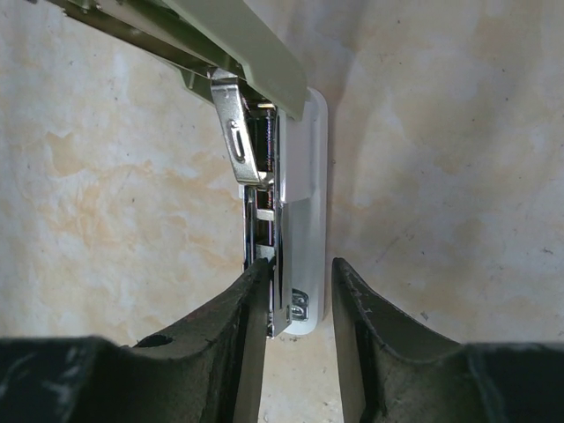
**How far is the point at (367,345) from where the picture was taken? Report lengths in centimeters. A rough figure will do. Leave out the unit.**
7

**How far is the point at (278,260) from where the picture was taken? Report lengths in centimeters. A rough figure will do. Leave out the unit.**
15

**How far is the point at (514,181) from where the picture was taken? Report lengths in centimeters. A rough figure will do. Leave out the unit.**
12

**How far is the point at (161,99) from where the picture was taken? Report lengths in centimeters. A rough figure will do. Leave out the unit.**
20

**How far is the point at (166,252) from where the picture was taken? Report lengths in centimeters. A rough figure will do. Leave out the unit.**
22

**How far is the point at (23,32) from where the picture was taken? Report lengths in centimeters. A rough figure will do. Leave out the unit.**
26

